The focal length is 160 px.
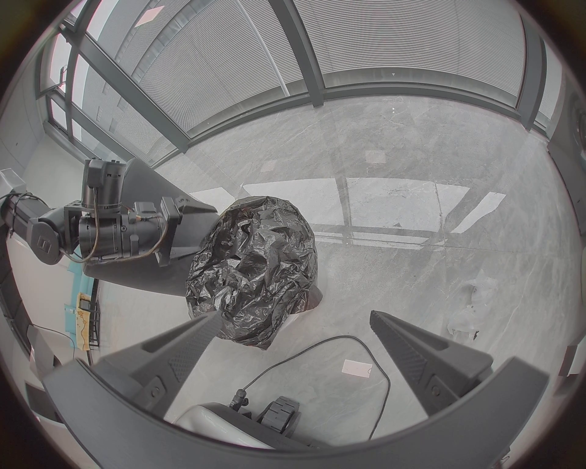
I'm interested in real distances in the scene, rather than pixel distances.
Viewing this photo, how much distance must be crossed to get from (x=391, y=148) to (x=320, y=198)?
348mm

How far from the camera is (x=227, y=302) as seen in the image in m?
0.166

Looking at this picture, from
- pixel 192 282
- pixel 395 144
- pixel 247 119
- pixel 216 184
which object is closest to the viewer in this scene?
pixel 192 282

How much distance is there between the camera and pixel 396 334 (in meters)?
0.061

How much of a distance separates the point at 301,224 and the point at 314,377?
0.416 metres

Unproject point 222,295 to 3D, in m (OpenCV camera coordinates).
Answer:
(-0.083, 0.071, 0.171)

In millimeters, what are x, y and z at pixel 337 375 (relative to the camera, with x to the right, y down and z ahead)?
(116, 365, 319)

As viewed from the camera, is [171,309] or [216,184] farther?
[216,184]

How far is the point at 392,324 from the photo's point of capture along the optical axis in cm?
6.8

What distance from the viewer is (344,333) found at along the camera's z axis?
1.182ft

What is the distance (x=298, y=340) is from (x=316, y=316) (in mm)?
86

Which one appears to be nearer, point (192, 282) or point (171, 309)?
point (192, 282)

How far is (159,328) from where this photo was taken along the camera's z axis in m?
0.623

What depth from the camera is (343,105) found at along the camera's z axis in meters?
0.714

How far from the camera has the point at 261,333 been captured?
0.557ft

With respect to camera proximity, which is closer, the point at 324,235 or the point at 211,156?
the point at 324,235

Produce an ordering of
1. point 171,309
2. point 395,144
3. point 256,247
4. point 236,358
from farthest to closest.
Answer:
point 171,309 > point 395,144 > point 236,358 > point 256,247

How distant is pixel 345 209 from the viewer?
1.593 feet

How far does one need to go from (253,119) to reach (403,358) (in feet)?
4.621

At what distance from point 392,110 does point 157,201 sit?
1005 millimetres

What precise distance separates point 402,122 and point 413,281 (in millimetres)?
667

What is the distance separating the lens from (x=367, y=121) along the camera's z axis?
59.7cm

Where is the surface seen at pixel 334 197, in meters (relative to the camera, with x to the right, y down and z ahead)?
(0.140, -0.126, 0.516)
